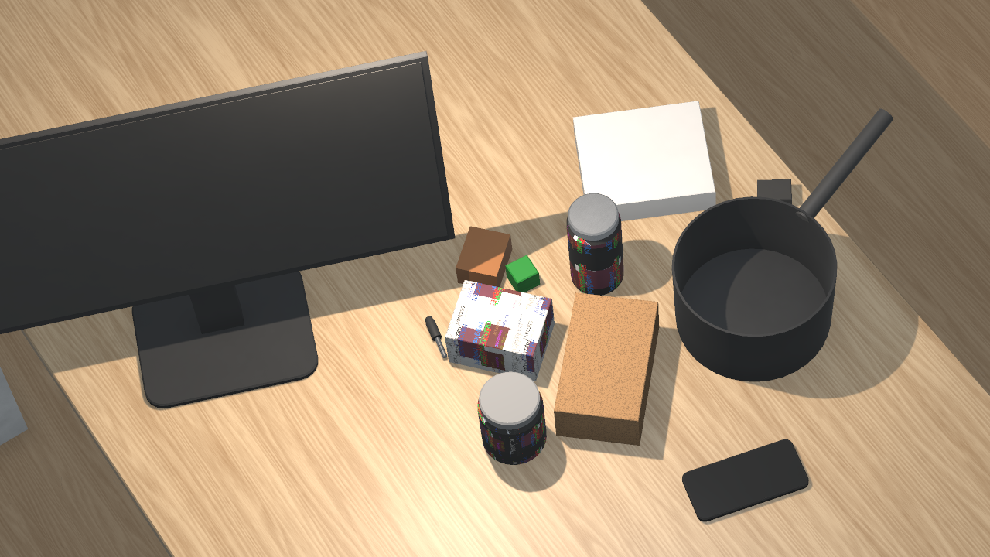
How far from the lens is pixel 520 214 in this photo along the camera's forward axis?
3.525 m

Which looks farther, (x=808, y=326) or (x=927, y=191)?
(x=927, y=191)

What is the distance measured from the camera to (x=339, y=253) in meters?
3.343

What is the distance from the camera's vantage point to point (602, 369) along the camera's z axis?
130.84 inches

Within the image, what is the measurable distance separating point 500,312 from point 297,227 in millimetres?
281

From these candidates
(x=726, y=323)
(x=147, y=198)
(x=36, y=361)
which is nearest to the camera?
(x=147, y=198)

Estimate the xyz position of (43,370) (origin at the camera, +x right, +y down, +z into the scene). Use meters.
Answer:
(-0.744, 0.151, 4.521)

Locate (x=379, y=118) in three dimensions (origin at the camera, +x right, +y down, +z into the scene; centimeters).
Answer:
(-13.2, -18.2, 312.6)

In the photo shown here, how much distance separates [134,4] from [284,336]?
0.587m

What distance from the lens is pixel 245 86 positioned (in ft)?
12.014

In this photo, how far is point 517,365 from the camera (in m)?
3.372

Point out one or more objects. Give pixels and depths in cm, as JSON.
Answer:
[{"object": "monitor", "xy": [221, 218], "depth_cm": 322.9}, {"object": "cube", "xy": [522, 275], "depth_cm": 344.0}]

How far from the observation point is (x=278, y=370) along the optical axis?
11.209 feet

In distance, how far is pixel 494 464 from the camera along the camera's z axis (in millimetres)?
3338

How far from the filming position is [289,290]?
347.7cm

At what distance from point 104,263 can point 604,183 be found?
655 millimetres

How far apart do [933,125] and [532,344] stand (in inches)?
59.73

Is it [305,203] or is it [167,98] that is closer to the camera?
[305,203]
